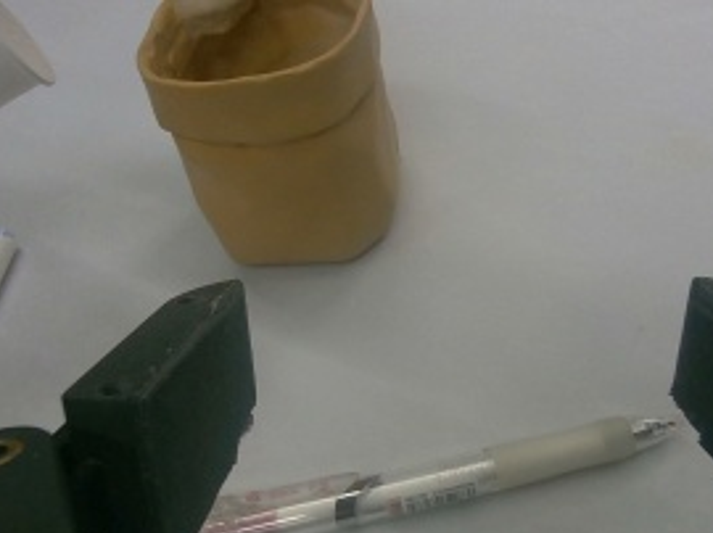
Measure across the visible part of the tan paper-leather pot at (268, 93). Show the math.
Actual size ≈ 6.8 cm
Edge pixels: (172, 131), (394, 131)
Size in the image = 394 - 172 = 222 px
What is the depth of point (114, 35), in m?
0.329
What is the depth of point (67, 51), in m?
0.323
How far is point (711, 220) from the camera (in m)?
0.209
